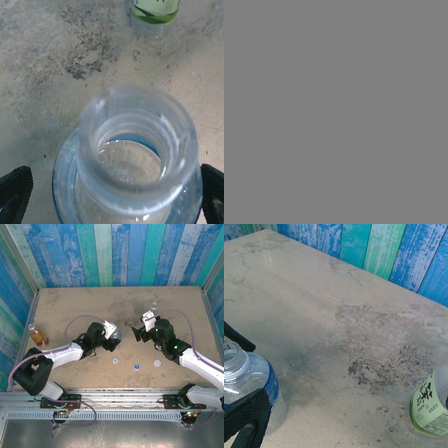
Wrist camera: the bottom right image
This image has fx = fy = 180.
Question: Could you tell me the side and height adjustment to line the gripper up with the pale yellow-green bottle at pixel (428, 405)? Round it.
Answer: 8 centimetres to the right; 10 centimetres down

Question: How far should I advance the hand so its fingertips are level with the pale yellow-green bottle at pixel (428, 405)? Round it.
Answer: 8 centimetres

